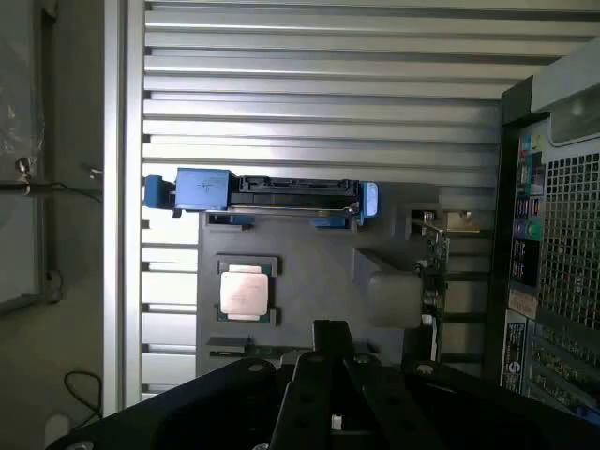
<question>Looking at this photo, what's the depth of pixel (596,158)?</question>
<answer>Approximately 231 mm.</answer>
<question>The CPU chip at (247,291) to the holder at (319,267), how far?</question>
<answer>Approximately 68 mm.</answer>
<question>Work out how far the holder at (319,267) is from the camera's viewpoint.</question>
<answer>It's 337 mm away.</answer>
